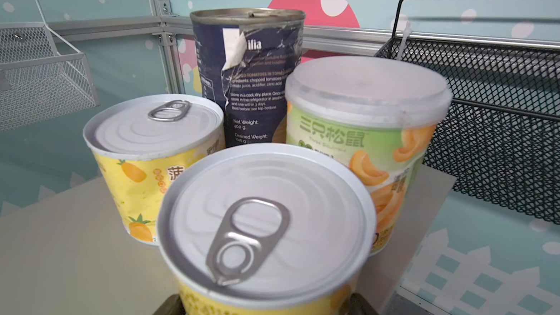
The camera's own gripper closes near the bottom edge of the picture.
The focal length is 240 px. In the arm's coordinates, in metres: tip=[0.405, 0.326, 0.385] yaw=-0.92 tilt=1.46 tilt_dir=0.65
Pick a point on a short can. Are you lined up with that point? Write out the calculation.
Short can: at (368, 107)
Where the gripper would land if lowered straight down: (263, 311)
Gap right in the image: about 0.039 m
Gap up in the image: about 0.038 m
Image right, in the arm's axes = (cos(yaw), sin(yaw)) = (cos(-0.92), sin(-0.92)) = (0.606, -0.796)
Image up, in the arm's axes = (-sin(yaw), cos(yaw)) = (0.796, 0.606)
Move = gap right * image right + gap up * image up = 0.039 * (0.606, -0.796) + 0.038 * (0.796, 0.606) = (0.054, -0.008) m
Goal = tip + move = (0.405, 0.326) + (0.054, -0.008) = (0.459, 0.318) m
Distance to move = sqrt(0.054^2 + (-0.008)^2) = 0.055 m
Lined up (within 0.02 m)? 0.055 >= 0.02, so no
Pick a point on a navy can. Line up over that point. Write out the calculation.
Navy can: at (249, 41)
Where the gripper would land if lowered straight down: (263, 311)
Gap right in the image: about -0.009 m
Gap up in the image: about 0.097 m
Image right, in the arm's axes = (cos(yaw), sin(yaw)) = (cos(-0.92), sin(-0.92)) = (0.606, -0.796)
Image up, in the arm's axes = (-sin(yaw), cos(yaw)) = (0.796, 0.606)
Move = gap right * image right + gap up * image up = -0.009 * (0.606, -0.796) + 0.097 * (0.796, 0.606) = (0.072, 0.066) m
Goal = tip + move = (0.405, 0.326) + (0.072, 0.066) = (0.477, 0.392) m
Distance to move = sqrt(0.072^2 + 0.066^2) = 0.098 m
Lined up before the move (within 0.02 m)? 0.098 >= 0.02, so no
